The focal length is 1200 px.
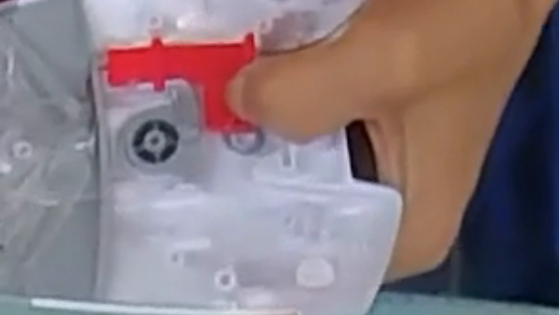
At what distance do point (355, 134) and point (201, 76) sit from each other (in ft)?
0.134

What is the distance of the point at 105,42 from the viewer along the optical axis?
0.989 feet

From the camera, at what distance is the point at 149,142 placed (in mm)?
298

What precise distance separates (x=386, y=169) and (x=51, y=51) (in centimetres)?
8.8

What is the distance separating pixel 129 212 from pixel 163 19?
4.9cm

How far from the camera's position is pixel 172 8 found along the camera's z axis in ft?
0.990

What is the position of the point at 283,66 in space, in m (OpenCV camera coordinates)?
(0.001, -0.021, 0.274)

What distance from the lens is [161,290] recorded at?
11.10 inches

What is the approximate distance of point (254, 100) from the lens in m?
0.275

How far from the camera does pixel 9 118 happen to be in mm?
293

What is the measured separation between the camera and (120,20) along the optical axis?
11.89 inches

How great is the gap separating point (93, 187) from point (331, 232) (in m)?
0.058

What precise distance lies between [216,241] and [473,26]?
3.17 inches

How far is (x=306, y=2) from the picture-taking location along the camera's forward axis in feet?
0.995

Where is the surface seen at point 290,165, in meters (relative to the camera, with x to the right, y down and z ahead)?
(0.003, 0.002, 0.287)

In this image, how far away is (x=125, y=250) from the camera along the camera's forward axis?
287mm

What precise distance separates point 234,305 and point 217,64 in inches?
2.34

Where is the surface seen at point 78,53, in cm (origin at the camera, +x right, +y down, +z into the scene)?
(-5.0, -2.6, 29.9)
